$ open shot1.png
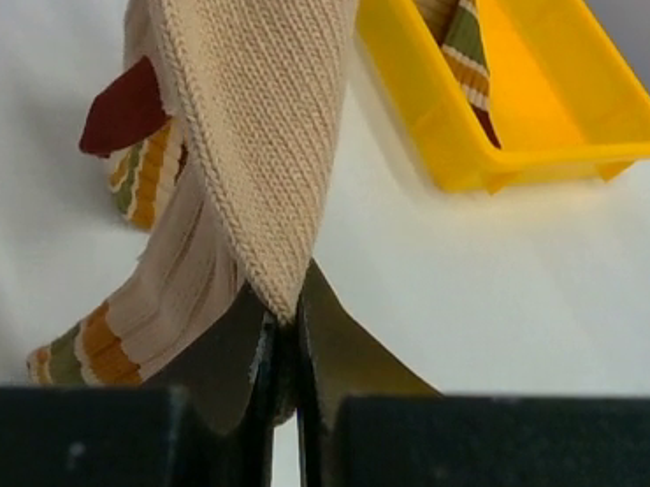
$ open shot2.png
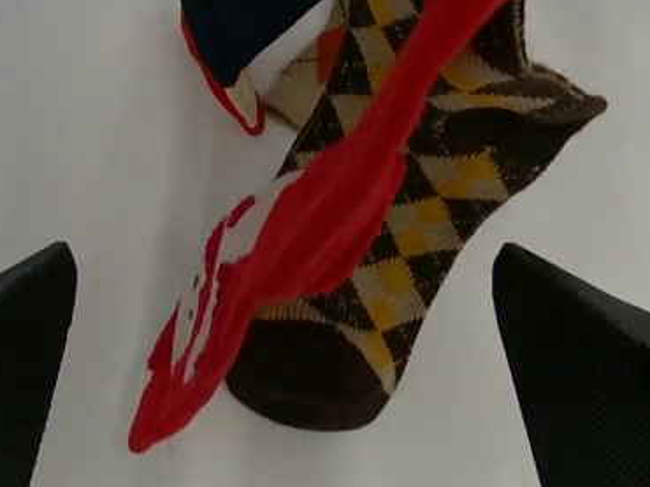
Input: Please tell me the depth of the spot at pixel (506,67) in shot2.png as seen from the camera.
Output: 149 mm
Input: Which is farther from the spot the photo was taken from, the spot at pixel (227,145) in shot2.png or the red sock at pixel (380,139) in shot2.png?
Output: The spot at pixel (227,145) in shot2.png
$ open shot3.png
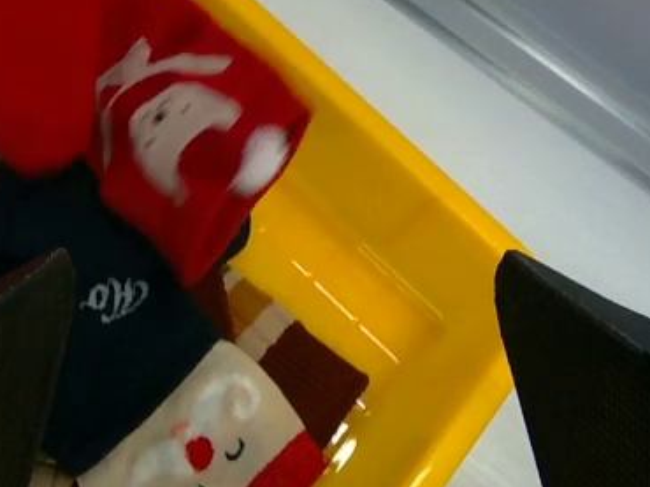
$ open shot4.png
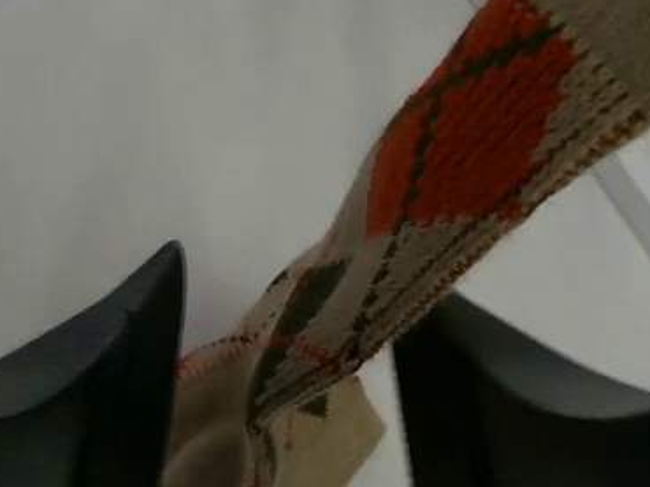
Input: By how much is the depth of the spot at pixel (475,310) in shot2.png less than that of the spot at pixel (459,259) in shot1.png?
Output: 177 mm
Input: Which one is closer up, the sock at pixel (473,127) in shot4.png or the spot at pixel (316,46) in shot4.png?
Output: The sock at pixel (473,127) in shot4.png
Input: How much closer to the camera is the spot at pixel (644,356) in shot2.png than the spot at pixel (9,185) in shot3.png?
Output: 132 mm
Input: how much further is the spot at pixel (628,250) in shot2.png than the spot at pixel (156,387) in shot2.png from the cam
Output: 124 mm
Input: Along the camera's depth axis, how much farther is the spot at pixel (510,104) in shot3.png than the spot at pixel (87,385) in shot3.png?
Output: 140 mm
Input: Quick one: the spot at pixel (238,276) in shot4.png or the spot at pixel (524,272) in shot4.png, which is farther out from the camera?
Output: The spot at pixel (524,272) in shot4.png
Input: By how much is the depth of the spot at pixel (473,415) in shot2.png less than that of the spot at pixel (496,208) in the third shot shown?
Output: 59 mm
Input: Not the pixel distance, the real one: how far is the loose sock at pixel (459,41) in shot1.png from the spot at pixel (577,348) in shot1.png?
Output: 241 mm
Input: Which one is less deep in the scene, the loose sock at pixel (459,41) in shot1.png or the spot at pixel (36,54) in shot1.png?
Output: The spot at pixel (36,54) in shot1.png
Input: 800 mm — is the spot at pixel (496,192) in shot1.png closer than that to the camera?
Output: Yep
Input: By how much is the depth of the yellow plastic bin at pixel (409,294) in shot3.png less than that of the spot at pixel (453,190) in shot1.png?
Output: 197 mm
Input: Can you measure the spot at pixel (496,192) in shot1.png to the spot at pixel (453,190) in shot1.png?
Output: 49 mm
